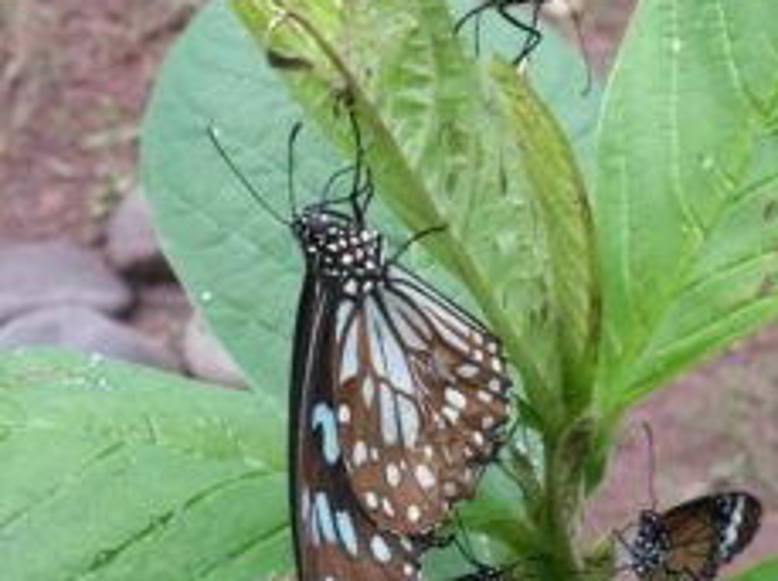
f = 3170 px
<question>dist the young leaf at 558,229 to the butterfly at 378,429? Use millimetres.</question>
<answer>Approx. 29 mm</answer>
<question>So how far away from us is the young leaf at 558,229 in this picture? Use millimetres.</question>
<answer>Approx. 337 mm</answer>
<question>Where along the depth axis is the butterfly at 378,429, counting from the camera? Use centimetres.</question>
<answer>Approx. 33.7 cm</answer>
